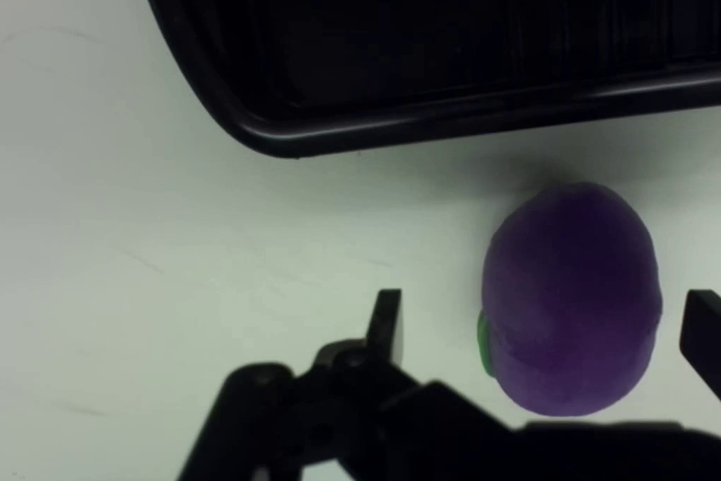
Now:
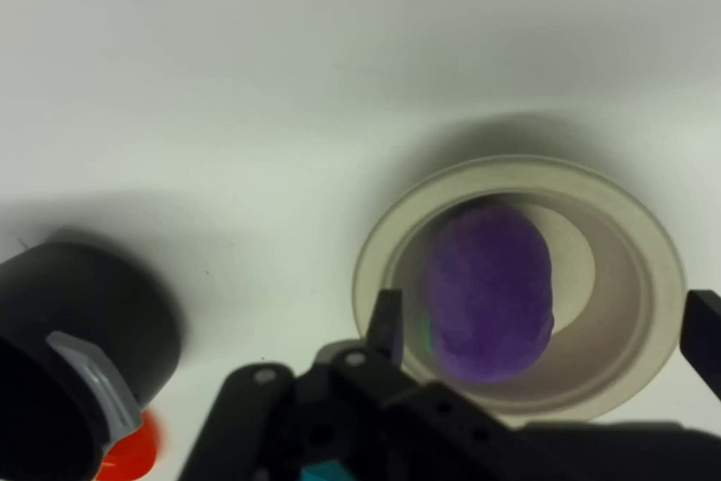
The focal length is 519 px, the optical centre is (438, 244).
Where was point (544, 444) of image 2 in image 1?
on the gripper
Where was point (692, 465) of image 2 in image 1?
on the gripper
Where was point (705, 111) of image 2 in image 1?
out of view
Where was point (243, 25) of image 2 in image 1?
hidden
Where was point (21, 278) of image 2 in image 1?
out of view
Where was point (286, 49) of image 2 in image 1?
hidden
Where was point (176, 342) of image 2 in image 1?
out of view
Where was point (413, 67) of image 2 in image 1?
hidden
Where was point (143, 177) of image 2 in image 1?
hidden
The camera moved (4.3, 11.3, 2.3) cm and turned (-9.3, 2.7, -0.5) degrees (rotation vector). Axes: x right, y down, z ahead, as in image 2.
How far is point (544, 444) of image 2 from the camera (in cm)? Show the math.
Match in image 1: it moves with the camera, so can't triangulate
Estimated depth ≈ 8.9 cm
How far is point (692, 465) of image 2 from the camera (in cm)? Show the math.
Match in image 1: it moves with the camera, so can't triangulate
Estimated depth ≈ 8.7 cm
